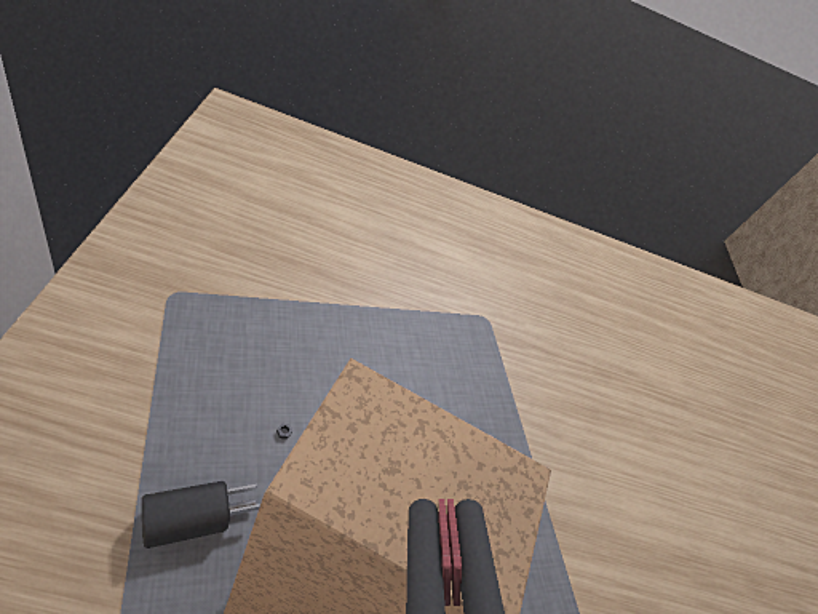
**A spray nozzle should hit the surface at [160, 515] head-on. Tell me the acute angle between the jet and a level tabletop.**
Approximately 88 deg

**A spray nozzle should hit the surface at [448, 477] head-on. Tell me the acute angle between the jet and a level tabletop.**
Approximately 90 deg

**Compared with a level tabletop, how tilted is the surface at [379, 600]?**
Approximately 90 deg

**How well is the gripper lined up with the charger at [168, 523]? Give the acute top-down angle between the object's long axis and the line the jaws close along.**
Approximately 19 deg

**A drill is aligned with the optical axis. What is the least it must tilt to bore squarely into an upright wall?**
Approximately 47 deg

